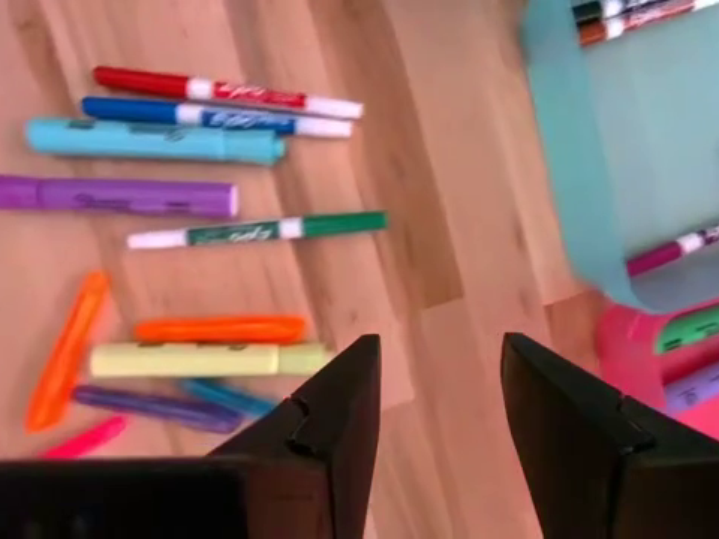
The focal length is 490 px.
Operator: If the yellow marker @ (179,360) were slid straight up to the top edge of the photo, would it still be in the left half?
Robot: yes
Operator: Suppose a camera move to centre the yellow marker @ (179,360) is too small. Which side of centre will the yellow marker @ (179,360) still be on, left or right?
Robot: left
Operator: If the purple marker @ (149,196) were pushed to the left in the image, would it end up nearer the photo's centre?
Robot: no
